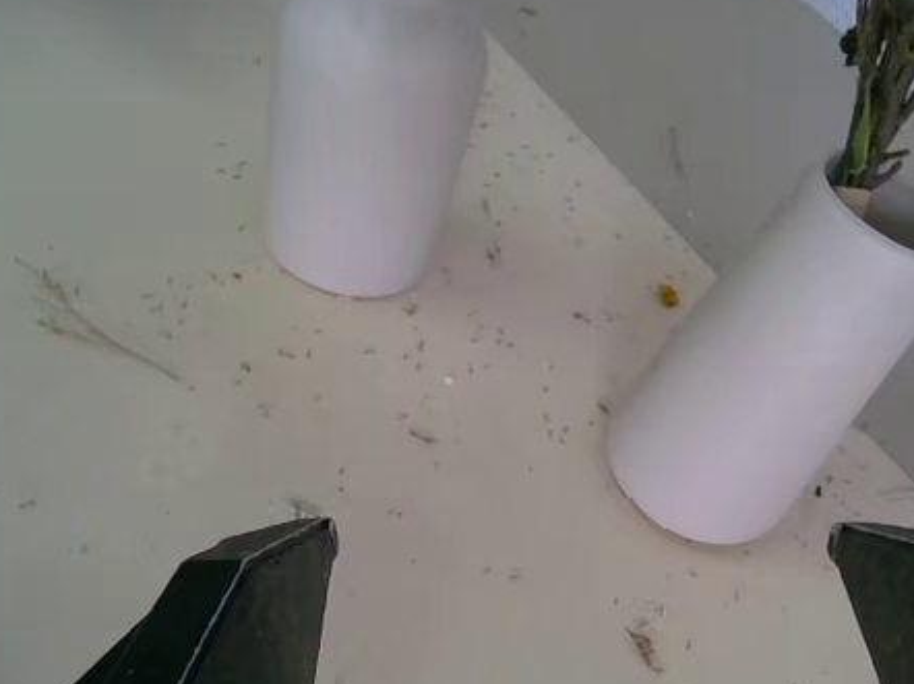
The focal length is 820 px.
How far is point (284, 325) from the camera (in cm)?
32.7
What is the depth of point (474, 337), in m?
0.36
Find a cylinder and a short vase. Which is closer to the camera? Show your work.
Cylinder: at (782, 360), depth ≈ 26.2 cm
Short vase: at (371, 135), depth ≈ 28.9 cm
Comparison: 26.2 < 28.9
Closer: cylinder
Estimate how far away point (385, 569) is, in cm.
27.6
